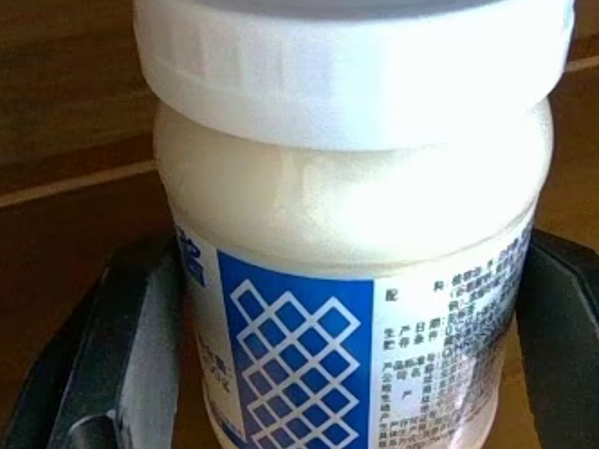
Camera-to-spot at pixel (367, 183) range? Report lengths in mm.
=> 75
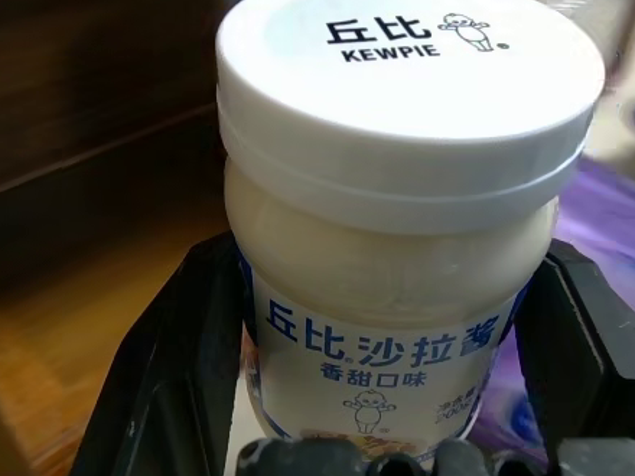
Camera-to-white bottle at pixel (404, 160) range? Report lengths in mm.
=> 58
